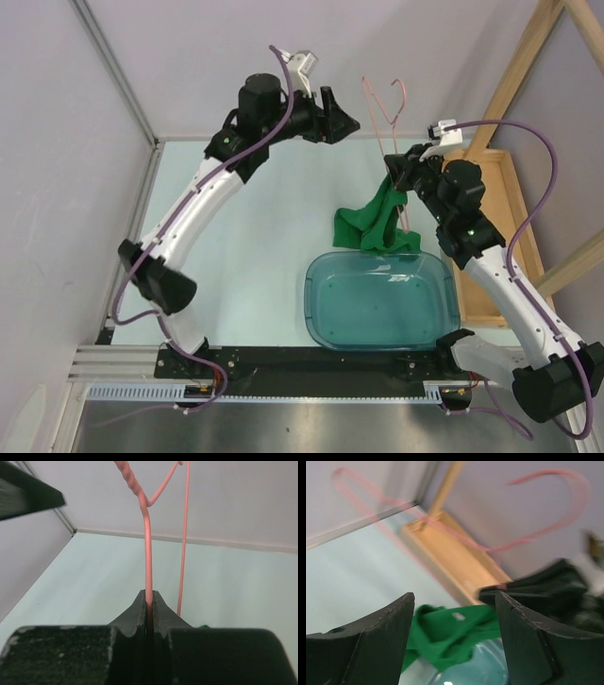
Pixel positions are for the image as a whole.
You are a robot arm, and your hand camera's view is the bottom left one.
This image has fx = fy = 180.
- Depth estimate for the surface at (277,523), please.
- Around 19.9 in.
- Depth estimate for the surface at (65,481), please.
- Around 27.8 in.
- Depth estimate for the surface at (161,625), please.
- Around 3.2 in.
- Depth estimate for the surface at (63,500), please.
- Around 6.9 in.
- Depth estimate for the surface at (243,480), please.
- Around 17.8 in.
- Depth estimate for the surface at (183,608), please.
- Around 20.1 in.
